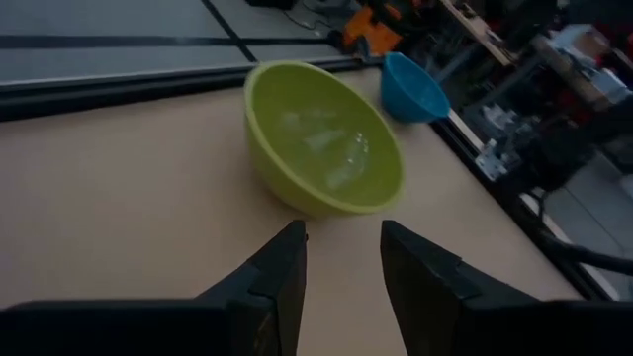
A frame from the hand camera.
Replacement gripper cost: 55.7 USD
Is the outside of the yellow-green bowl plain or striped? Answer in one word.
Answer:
Plain
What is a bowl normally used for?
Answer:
It is normally used for holding food or other small items.
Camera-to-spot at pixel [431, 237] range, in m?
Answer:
The spot at pixel [431, 237] sits about 0.460 meters away.
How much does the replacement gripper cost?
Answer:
55.7 USD
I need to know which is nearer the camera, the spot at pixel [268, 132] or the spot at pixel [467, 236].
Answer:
The nearer one is the spot at pixel [268, 132].
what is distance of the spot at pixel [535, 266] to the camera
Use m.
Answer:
0.577 meters, roughly.
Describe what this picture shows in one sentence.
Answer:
A dark two-fingered gripper is over a pale tabletop holding a yellow-green bowl and a blue bowl, with a blurry, cluttered room behind.
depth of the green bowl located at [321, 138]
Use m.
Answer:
Somewhere near 0.379 meters.
